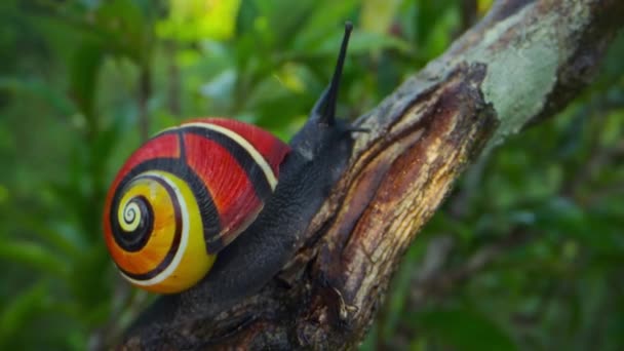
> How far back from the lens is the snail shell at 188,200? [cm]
The depth is 11.3 cm.
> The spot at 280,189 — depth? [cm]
The camera is 11.8 cm from the spot at 280,189.
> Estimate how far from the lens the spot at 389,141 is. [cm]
Maybe 10.5 cm.
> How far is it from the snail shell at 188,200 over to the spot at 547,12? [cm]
Somewhere around 4.6 cm.
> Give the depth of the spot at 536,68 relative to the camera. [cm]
Looks like 10.9 cm.
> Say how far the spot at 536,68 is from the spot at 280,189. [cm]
Just about 3.3 cm.
